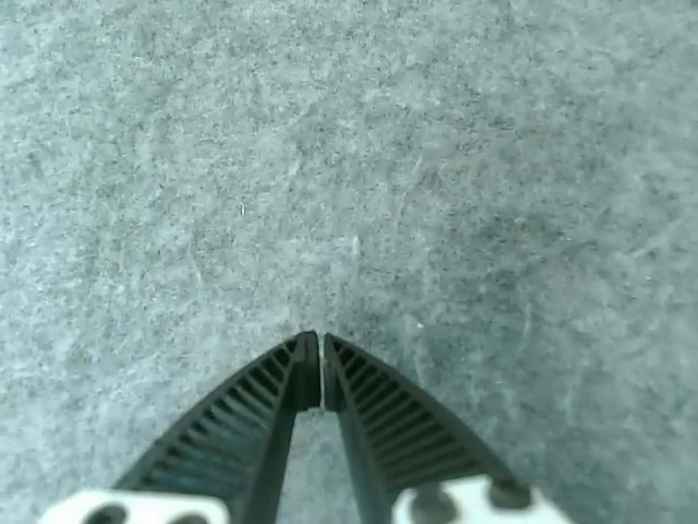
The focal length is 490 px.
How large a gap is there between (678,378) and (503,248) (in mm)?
64

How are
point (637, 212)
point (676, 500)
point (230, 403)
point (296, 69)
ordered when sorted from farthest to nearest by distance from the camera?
point (296, 69), point (637, 212), point (676, 500), point (230, 403)

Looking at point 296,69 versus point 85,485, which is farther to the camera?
point 296,69

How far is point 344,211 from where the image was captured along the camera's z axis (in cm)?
16.9

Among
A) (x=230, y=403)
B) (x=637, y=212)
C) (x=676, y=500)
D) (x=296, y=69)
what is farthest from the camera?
(x=296, y=69)

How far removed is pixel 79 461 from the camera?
0.15m

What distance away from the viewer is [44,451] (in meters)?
0.15

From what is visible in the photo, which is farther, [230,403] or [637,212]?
[637,212]

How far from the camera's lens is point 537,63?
0.598ft

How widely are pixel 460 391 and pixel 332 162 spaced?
3.47 inches

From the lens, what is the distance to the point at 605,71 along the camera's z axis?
18.0 cm

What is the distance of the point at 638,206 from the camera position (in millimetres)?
165

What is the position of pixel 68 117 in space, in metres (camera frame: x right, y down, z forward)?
(-0.104, -0.054, 0.183)

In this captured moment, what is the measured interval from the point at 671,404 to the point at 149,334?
162mm

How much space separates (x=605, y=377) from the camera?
0.494 feet

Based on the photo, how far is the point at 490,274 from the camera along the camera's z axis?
0.16m

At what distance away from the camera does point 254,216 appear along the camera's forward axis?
170 mm

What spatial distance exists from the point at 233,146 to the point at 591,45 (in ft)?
0.45

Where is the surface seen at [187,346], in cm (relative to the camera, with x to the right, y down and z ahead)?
(-5.1, 2.7, 15.8)

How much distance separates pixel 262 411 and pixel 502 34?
0.538ft

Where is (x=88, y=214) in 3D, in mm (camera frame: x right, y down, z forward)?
(-90, -17, 172)

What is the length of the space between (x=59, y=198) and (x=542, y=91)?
0.580 feet

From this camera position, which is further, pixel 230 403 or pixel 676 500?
pixel 676 500
